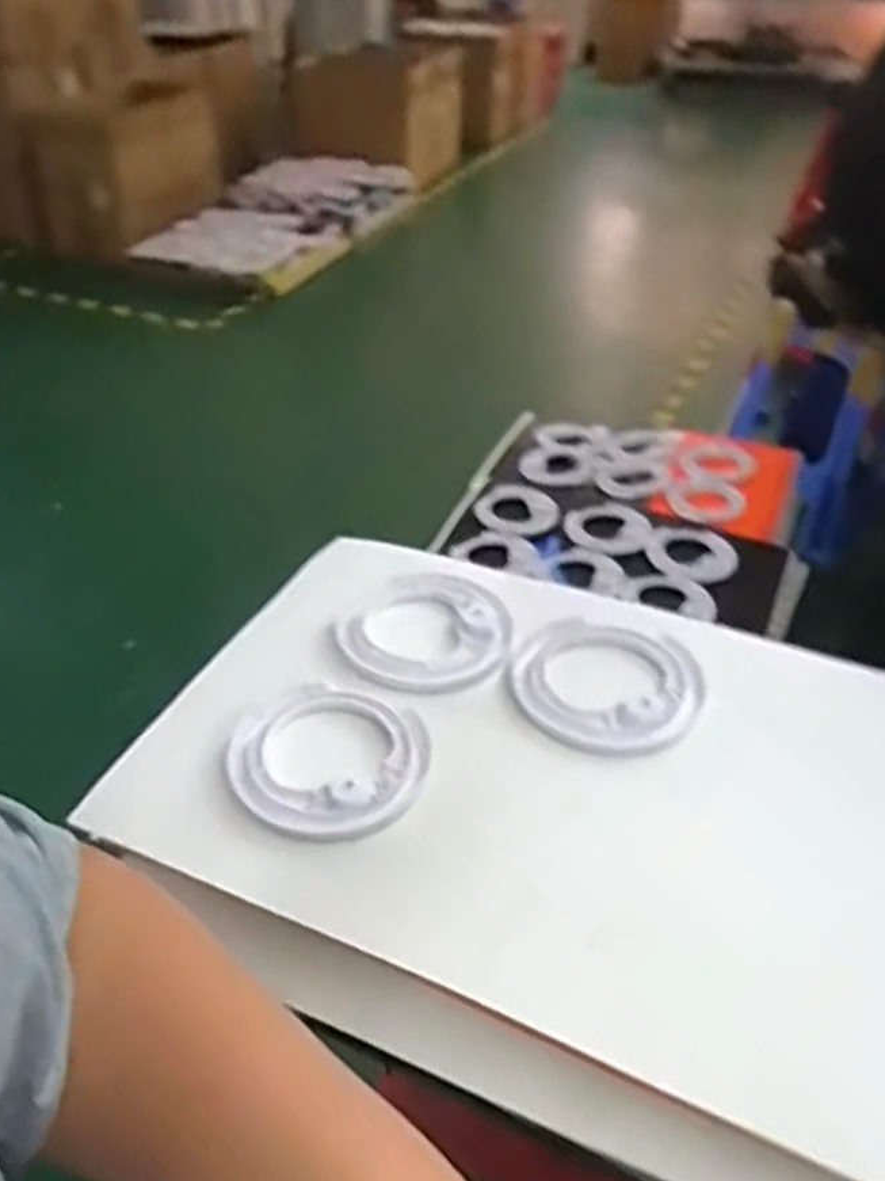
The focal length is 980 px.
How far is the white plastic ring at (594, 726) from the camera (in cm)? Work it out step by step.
Edge pixels: (507, 666), (702, 705)
Physical size ≈ 14.2 cm
Size in the image = √((702 - 507)² + (705 - 666)²) = 199 px
Depth = focal length · physical size / size in the image = 980 · 14.2 / 199 = 69.9 cm
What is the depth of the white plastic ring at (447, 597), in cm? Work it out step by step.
Edge pixels: (331, 634), (512, 634)
Physical size ≈ 14.1 cm
Size in the image = 512 - 331 = 181 px
Depth = focal length · physical size / size in the image = 980 · 14.1 / 181 = 76.3 cm
